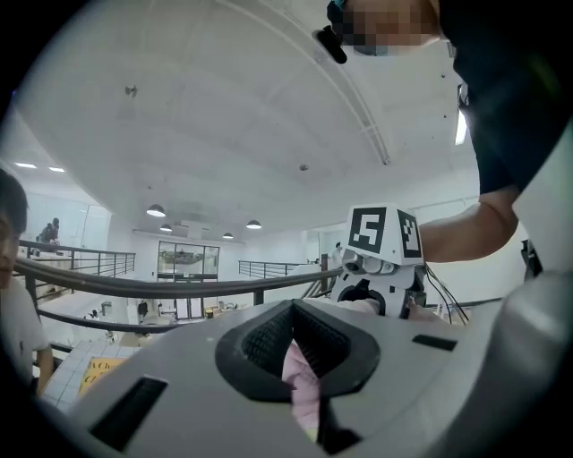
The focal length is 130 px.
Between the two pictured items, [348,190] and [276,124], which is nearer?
[276,124]

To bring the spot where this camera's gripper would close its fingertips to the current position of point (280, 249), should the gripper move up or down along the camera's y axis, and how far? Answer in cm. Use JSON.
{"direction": "down", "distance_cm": 73.6}

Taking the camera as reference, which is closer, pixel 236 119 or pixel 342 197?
pixel 236 119

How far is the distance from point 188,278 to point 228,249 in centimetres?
255.0

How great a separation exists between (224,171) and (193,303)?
23.320 ft

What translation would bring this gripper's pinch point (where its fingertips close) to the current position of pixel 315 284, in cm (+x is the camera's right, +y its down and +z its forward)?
(76.9, 148.4, 346.3)

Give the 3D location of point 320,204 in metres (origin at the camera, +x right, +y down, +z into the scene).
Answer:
(1.018, -0.808, 4.142)

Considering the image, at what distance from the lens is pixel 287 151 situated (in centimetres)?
294.6

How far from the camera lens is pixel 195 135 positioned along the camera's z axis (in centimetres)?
220.5

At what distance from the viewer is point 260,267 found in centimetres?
595.0

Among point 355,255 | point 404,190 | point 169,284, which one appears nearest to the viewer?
point 355,255

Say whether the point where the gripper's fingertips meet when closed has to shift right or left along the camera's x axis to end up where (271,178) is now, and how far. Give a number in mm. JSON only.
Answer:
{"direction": "left", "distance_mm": 506}

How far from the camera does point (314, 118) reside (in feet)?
6.690

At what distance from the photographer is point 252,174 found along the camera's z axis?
3.792 m

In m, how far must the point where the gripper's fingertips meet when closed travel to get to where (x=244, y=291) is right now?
0.778

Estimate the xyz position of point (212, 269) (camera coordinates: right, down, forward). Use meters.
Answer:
(-3.832, 2.035, 6.241)

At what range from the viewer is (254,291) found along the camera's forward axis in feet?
2.674

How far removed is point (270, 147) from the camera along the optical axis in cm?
280.2

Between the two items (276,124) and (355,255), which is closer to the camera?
(355,255)

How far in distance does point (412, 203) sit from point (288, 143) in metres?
3.113

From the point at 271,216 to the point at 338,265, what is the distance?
3335 mm

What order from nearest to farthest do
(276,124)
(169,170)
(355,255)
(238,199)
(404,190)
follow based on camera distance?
1. (355,255)
2. (276,124)
3. (404,190)
4. (169,170)
5. (238,199)

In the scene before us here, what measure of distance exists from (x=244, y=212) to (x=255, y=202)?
96.7cm

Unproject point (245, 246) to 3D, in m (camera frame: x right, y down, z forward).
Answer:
(-2.179, 0.859, 6.814)

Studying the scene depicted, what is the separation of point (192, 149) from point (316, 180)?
3620 mm

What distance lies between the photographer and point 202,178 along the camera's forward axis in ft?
12.022

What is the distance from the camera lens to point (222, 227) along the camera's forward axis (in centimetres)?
632.7
